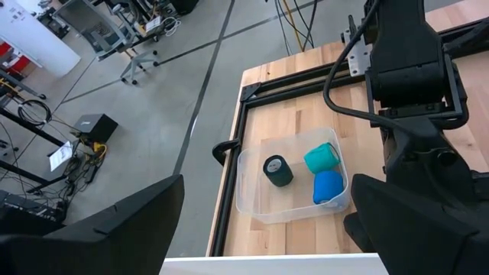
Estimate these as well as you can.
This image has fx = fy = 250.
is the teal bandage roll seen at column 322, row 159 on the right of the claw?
yes
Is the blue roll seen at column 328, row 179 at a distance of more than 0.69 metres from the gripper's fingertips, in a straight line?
no
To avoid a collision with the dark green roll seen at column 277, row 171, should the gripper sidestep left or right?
left
